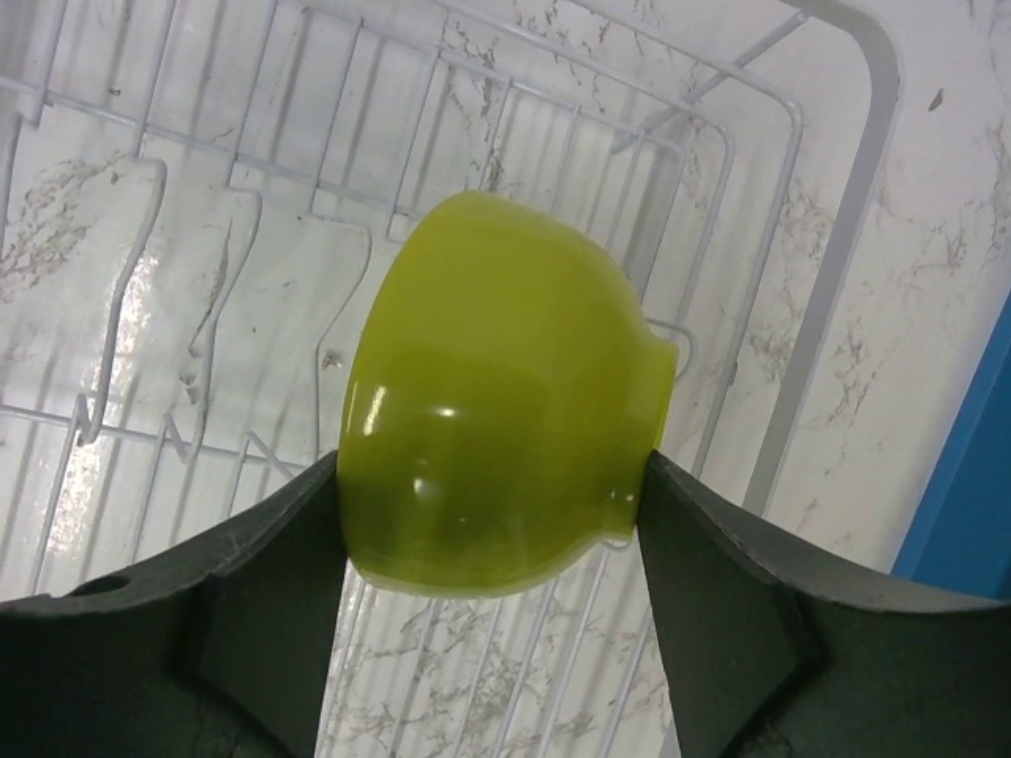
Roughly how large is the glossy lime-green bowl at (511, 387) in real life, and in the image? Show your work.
Physical size ~ 8.6 cm
Edge pixels: (450, 594), (557, 223)
Size in the image = sqrt((557 - 450)**2 + (594 - 223)**2) = 386 px
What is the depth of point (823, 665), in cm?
6.1
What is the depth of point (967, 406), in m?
0.340
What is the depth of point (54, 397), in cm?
24.1
